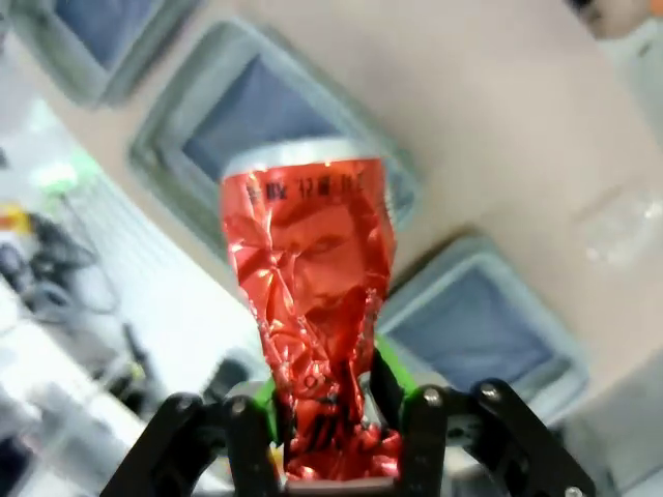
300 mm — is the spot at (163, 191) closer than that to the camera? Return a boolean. False
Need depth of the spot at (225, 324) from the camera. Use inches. About 29.2 in.
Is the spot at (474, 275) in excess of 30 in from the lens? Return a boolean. False
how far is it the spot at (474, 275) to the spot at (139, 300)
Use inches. About 26.8 in.
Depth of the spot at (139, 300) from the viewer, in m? About 0.761 m.
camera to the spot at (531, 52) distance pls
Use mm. About 336 mm.
